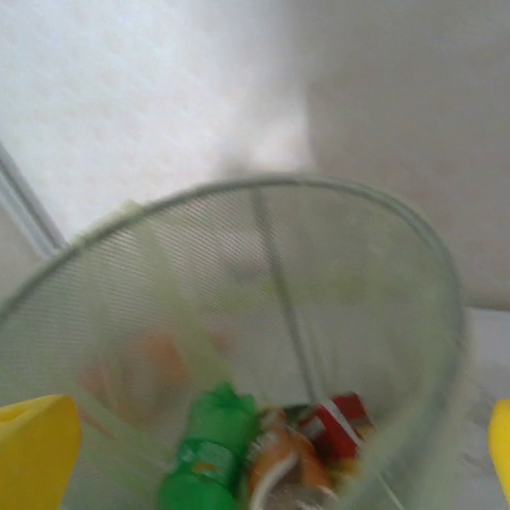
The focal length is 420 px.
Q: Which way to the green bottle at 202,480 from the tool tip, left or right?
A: Left.
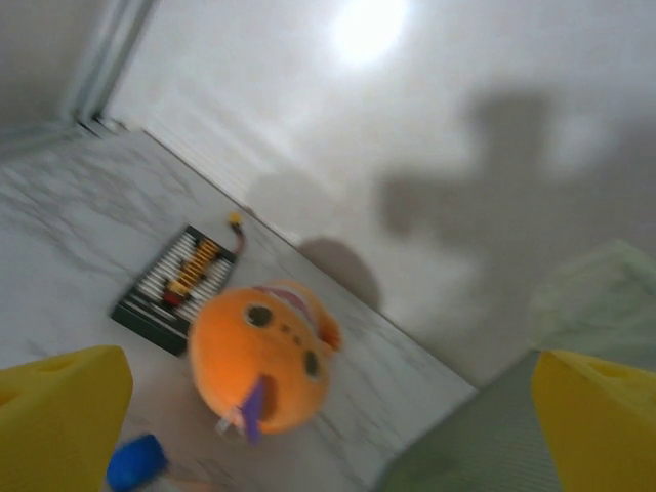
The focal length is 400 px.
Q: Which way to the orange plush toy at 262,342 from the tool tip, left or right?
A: Left.
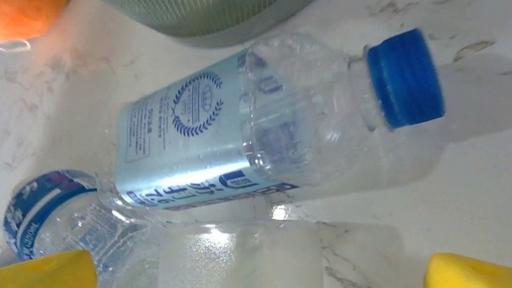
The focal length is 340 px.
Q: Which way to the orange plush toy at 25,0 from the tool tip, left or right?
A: Left.
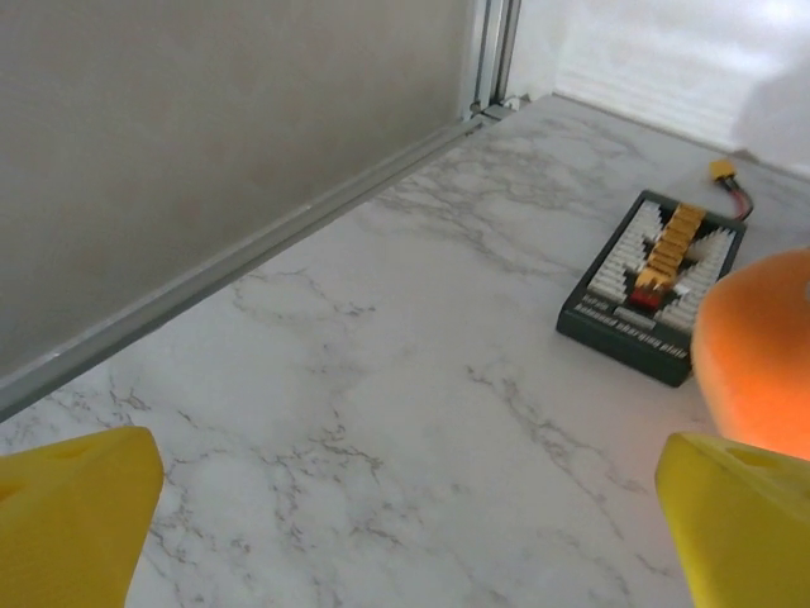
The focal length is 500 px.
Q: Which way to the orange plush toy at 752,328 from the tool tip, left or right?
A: Right.
